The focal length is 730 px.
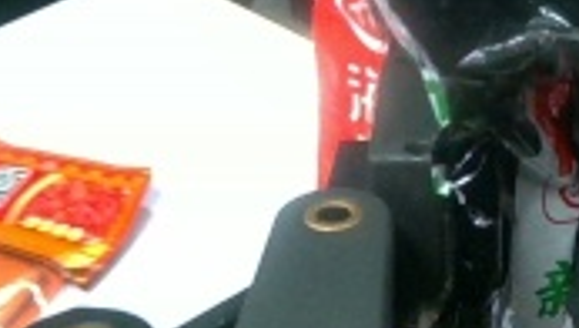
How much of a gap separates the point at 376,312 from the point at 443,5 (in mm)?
38

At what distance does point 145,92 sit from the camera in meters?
0.623

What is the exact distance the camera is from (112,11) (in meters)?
0.727

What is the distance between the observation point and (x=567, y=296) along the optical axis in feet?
0.287

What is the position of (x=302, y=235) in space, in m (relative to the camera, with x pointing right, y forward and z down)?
(0.002, 0.071, 0.007)

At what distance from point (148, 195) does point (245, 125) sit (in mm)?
91

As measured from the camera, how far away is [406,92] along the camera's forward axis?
0.292 feet

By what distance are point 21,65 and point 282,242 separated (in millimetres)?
651

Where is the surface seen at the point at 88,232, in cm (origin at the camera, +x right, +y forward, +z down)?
(-12.2, 49.4, 4.1)

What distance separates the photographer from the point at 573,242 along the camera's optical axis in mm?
85

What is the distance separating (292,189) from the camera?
515mm

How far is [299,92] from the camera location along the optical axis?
596 mm

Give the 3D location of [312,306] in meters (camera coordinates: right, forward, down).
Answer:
(0.002, 0.063, 0.012)

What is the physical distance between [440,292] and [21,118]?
0.579 m

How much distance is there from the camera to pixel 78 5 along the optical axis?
0.745m

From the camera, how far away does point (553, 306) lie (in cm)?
8.8
